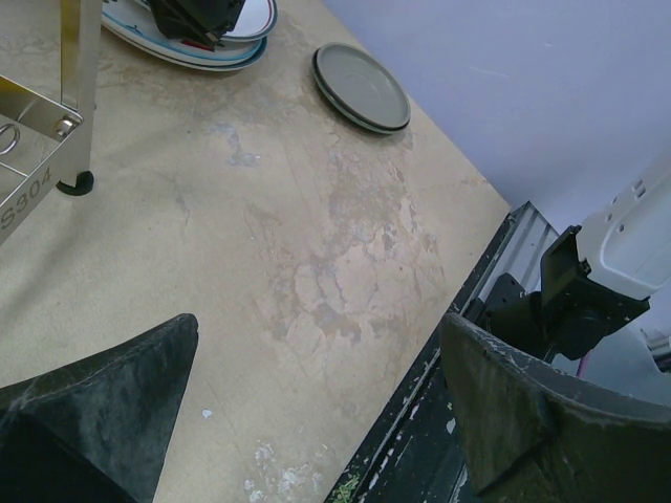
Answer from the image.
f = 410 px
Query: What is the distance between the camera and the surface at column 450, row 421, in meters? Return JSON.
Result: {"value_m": 0.355}
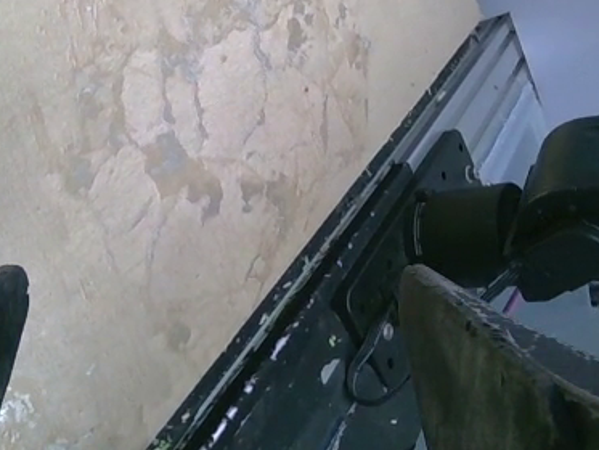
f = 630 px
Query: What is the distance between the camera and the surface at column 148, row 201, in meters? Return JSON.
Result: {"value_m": 0.261}
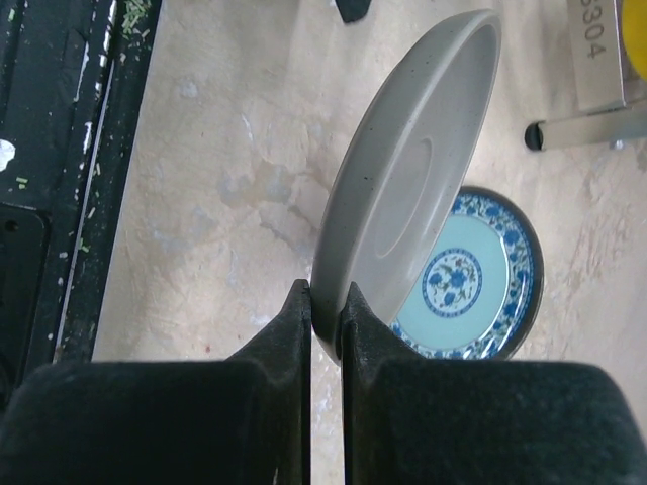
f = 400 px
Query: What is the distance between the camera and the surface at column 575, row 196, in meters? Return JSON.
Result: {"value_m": 0.338}
